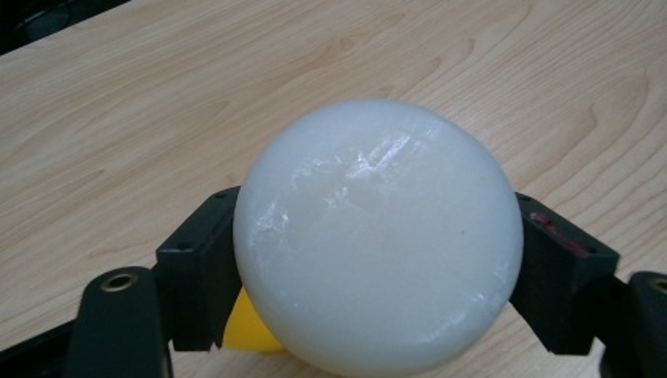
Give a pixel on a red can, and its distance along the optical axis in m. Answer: I don't see any red can in this image.
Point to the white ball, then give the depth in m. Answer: (378, 237), 0.068 meters
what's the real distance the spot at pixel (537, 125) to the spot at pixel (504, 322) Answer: 0.131 meters.
